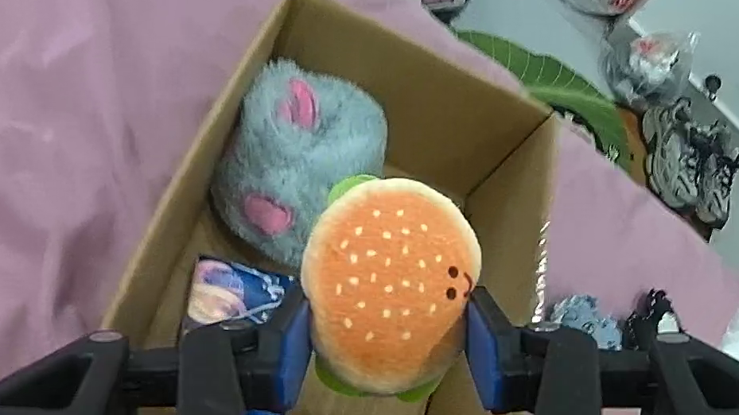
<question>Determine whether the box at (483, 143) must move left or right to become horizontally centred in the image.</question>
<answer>Left.</answer>
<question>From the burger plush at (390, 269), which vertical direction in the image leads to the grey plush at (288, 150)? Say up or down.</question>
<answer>Up.</answer>
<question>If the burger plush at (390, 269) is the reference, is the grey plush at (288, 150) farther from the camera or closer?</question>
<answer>Farther.</answer>
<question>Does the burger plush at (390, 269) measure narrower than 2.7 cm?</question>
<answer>No.</answer>
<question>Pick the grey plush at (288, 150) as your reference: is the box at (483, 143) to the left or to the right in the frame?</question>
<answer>Right.</answer>
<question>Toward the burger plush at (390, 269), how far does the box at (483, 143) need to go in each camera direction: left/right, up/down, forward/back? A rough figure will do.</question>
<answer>5 cm left, 3 cm down, 18 cm back.</answer>
